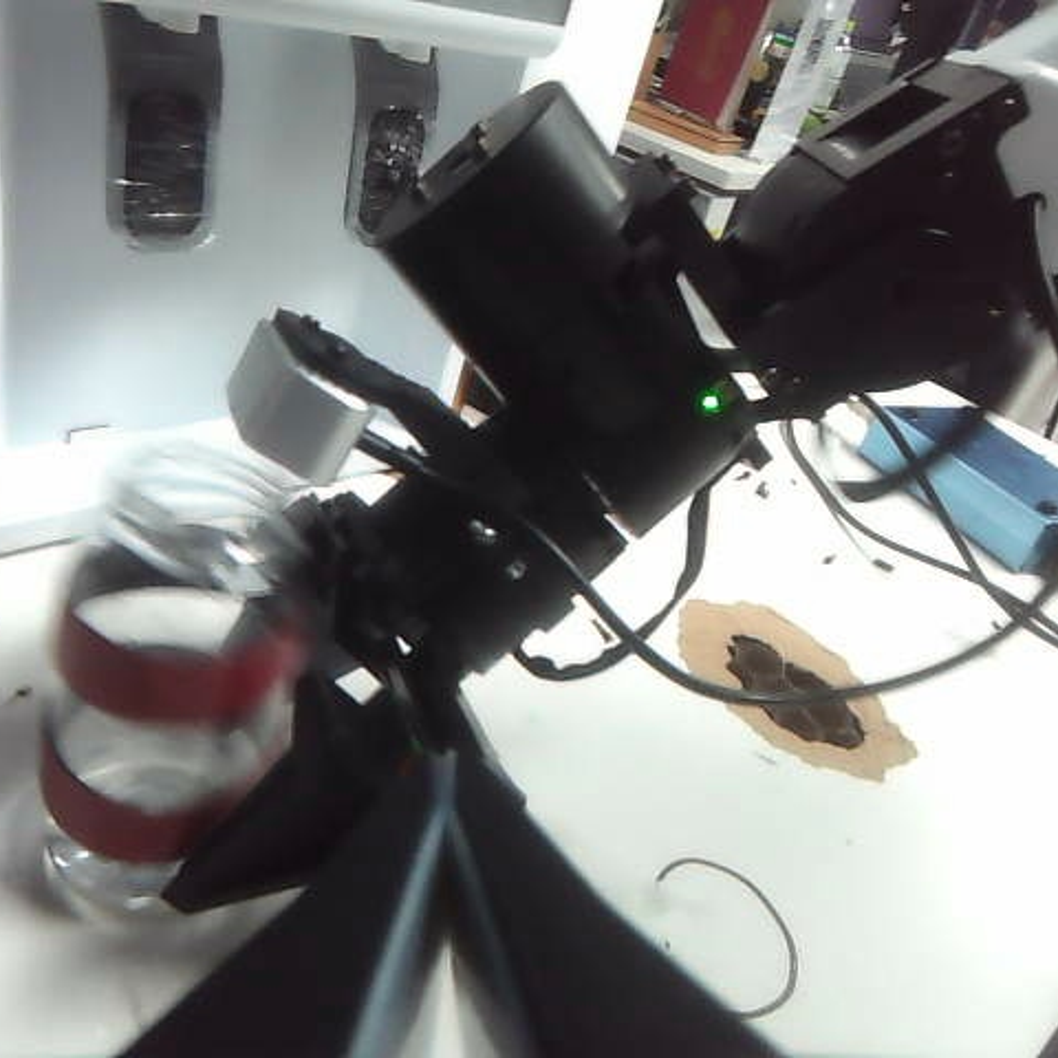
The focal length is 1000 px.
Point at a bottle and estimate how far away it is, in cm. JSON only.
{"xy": [181, 638], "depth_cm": 25.8}
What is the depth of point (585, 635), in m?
0.487
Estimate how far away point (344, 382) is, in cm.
23.9
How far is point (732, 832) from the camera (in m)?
0.404
